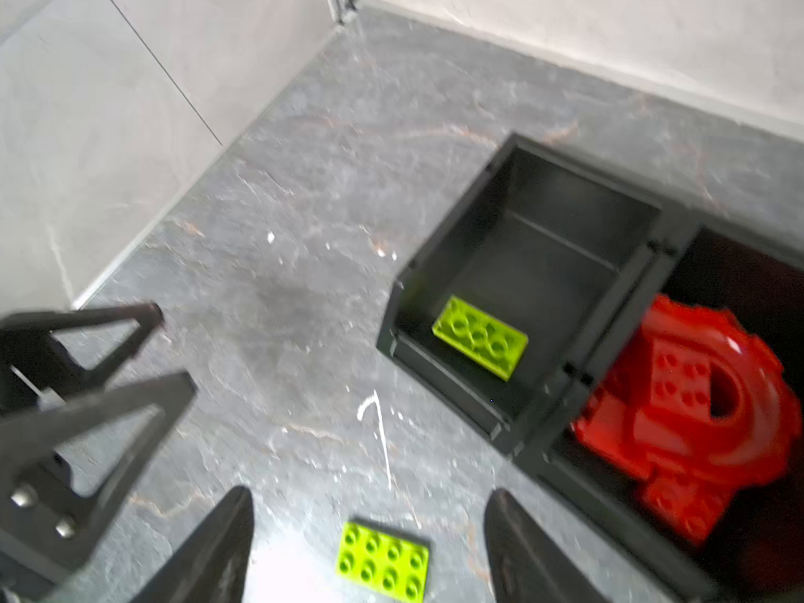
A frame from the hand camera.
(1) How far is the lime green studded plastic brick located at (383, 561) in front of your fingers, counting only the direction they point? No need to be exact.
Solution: approx. 8 cm
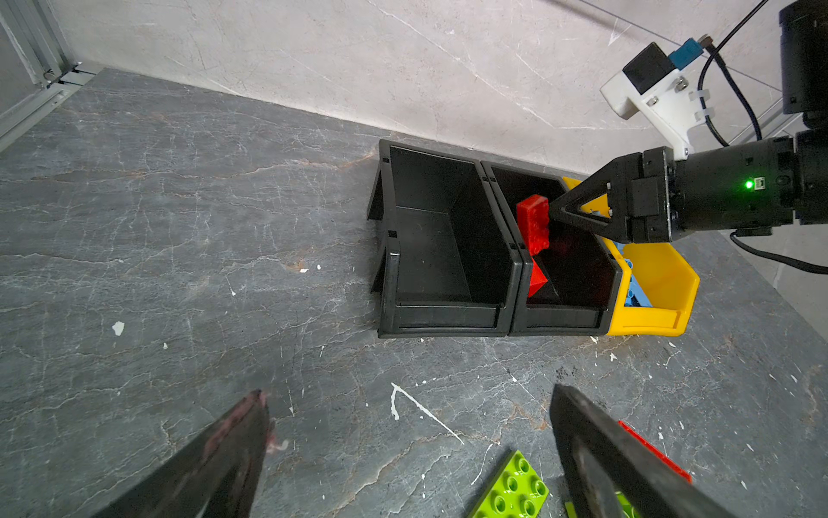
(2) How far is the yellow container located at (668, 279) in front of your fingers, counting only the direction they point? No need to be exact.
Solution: approx. 23 cm
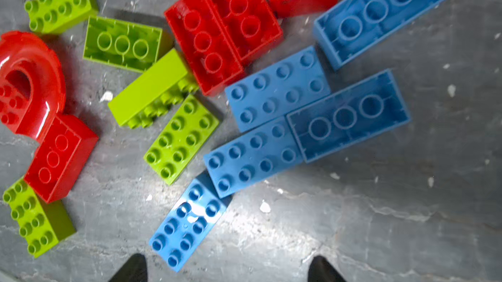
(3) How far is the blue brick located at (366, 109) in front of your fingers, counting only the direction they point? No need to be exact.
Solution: approx. 8 cm
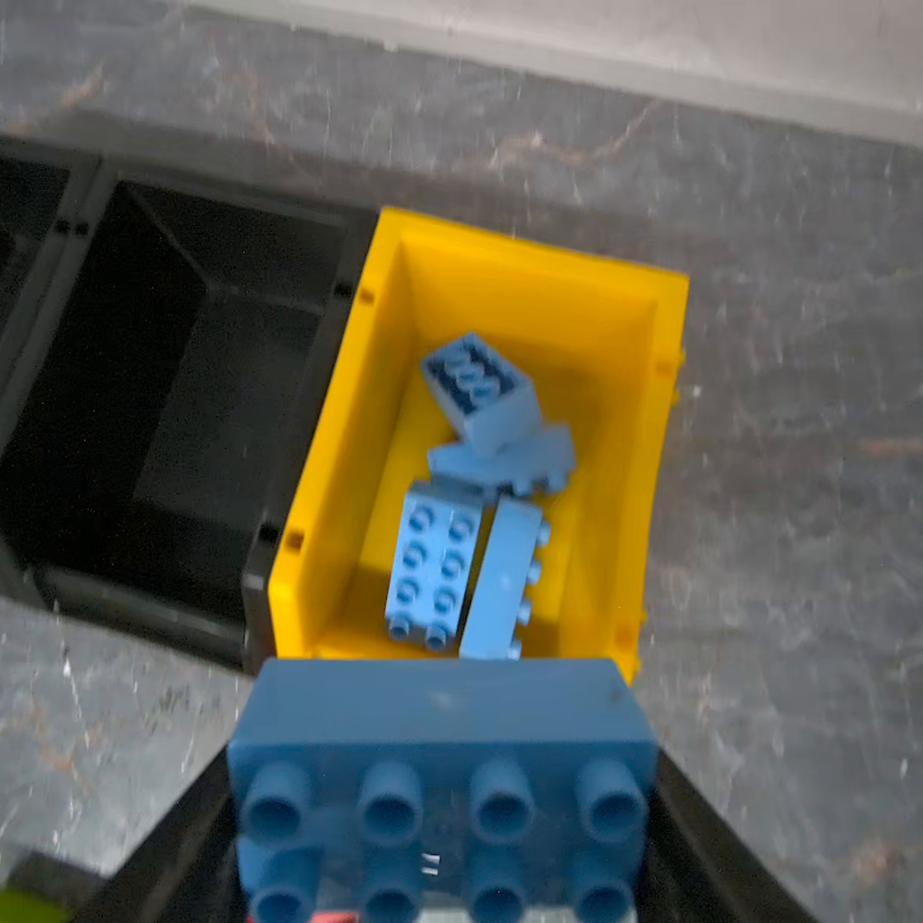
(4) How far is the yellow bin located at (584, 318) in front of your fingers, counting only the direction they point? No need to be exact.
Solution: approx. 15 cm
